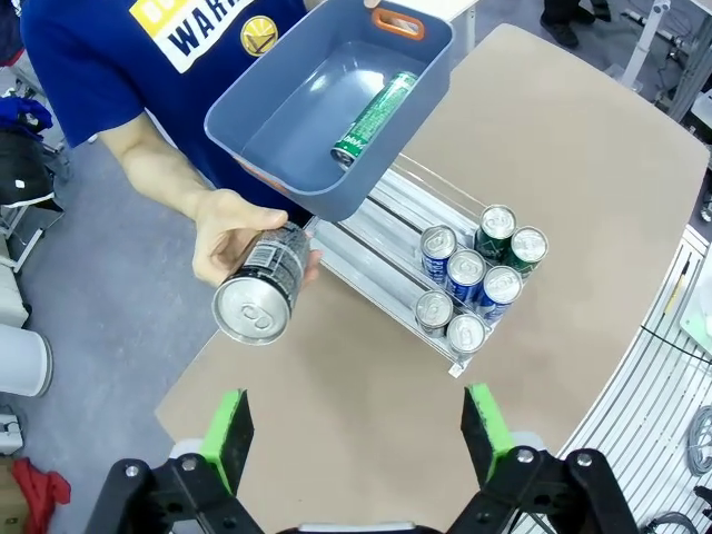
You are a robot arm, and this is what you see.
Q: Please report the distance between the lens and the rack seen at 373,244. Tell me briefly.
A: Somewhere near 70.4 centimetres.
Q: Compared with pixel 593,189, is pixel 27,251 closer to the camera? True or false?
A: False.
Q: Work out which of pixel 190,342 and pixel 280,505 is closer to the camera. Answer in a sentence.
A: Pixel 280,505 is nearer.
